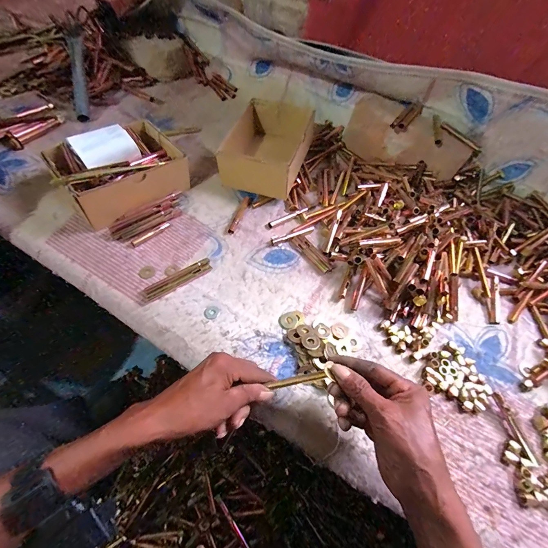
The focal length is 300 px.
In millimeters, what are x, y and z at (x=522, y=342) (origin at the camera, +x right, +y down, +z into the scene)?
(383, 106, 459)

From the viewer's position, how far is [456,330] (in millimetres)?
456

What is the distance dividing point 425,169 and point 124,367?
890 mm

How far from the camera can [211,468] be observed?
1.741ft

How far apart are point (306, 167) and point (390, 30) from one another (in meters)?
0.298

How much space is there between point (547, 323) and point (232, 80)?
0.867m

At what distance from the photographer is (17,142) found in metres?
0.526

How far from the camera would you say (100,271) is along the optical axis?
0.443 meters

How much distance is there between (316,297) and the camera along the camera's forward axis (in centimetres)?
46.5

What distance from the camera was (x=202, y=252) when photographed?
0.486m

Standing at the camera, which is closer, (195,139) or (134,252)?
(134,252)

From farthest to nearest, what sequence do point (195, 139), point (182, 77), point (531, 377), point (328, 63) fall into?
1. point (182, 77)
2. point (195, 139)
3. point (328, 63)
4. point (531, 377)

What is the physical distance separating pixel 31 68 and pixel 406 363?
956 millimetres

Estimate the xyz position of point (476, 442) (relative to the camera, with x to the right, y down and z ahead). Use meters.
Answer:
(0.252, 0.209, 0.370)

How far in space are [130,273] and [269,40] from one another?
1.837ft

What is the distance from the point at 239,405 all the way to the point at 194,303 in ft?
0.559

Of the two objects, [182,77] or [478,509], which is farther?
[182,77]

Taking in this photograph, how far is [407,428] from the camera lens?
0.876 feet

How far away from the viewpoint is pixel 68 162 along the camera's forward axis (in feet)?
1.506

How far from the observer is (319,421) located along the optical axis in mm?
361

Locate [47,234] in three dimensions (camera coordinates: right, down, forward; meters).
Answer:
(-0.363, -0.064, 0.476)

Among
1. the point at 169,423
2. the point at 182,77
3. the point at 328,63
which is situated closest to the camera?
the point at 169,423

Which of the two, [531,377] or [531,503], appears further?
[531,377]
